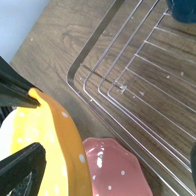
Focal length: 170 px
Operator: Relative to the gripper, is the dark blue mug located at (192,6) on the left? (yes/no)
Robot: No
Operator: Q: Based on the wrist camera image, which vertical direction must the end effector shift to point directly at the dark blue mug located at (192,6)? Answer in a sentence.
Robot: In the camera picture, the vertical way to aim at the dark blue mug located at (192,6) is up.
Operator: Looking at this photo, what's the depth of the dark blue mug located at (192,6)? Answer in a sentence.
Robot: The camera sees the dark blue mug located at (192,6) at a depth of 232 mm.
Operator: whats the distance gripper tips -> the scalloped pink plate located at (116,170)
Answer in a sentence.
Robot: Right now, the scalloped pink plate located at (116,170) is 201 mm from the gripper tips.
